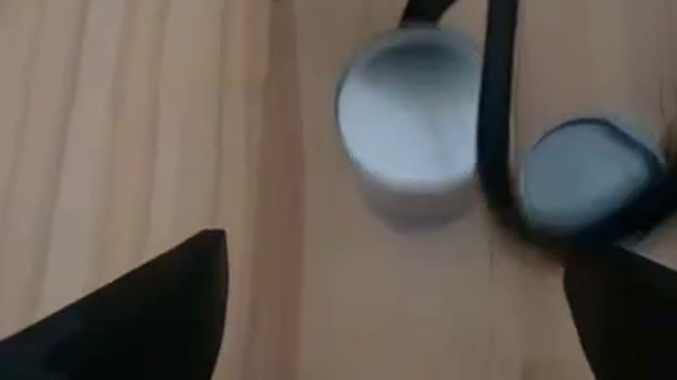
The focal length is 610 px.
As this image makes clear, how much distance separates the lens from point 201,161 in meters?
0.340

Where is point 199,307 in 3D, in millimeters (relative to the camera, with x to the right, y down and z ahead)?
(-20, 17, 90)

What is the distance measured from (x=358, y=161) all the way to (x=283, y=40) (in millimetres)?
144

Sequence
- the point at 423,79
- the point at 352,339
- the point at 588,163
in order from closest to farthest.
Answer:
the point at 423,79 → the point at 588,163 → the point at 352,339

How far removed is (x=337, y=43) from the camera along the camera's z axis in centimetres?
34.5

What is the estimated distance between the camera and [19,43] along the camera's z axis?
37.2cm

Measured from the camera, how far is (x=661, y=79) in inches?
12.50

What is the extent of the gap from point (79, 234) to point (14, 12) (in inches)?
6.05

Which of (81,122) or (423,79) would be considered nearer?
(423,79)

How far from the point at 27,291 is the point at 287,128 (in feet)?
0.549

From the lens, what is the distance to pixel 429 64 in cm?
23.6

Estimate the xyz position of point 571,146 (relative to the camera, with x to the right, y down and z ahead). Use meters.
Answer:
(0.103, -0.019, 0.265)

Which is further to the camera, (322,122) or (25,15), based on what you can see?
(25,15)

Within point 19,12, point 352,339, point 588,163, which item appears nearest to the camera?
point 588,163

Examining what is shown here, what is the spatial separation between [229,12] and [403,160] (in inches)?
7.14

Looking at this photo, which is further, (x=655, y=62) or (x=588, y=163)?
(x=655, y=62)

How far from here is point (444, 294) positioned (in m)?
0.308

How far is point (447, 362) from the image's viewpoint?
301 mm

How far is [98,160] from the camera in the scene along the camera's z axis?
34.8 centimetres

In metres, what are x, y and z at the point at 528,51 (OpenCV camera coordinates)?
(0.106, -0.077, 0.330)

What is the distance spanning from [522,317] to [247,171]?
0.163m

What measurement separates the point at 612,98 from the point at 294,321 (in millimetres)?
206

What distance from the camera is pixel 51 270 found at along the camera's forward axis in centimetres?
33.7
